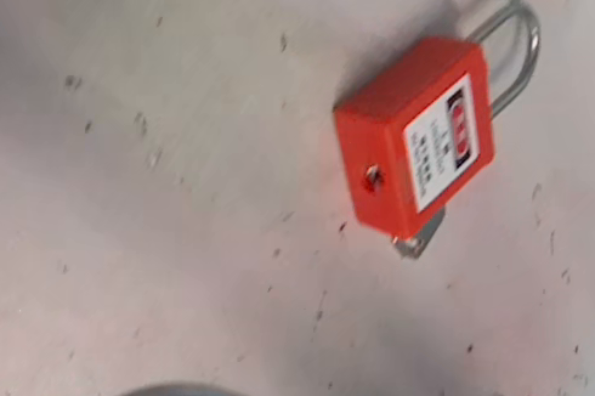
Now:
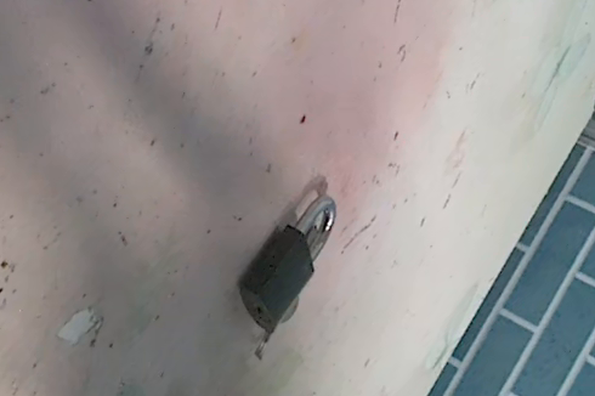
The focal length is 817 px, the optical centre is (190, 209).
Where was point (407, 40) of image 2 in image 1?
[569, 265]
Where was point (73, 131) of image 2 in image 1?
[265, 386]
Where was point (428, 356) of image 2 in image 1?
out of view
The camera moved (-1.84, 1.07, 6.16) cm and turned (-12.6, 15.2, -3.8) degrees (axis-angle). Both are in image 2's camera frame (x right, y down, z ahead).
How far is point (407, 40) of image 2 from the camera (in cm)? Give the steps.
Match in image 1: (569, 265)
Lens distortion: small, but non-square pixels can throw off triangulation
Estimated depth: about 32.2 cm
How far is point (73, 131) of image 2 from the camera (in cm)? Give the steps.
Match in image 1: (265, 386)
Lens distortion: small, but non-square pixels can throw off triangulation
Estimated depth: about 18.8 cm
